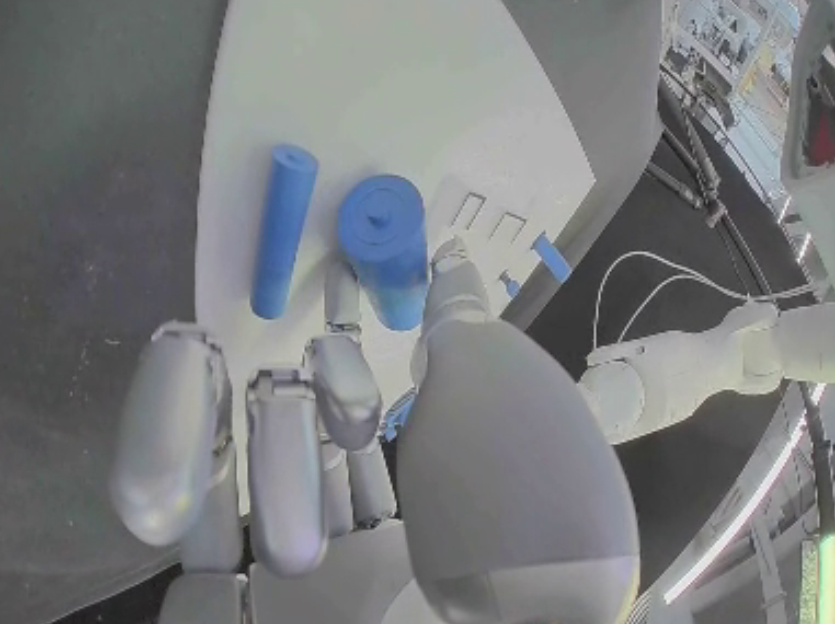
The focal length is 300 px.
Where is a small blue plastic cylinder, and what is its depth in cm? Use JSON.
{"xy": [292, 176], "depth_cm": 7.2}
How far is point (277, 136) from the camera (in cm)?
7.5
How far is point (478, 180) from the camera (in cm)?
15.4
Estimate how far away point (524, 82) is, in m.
0.120
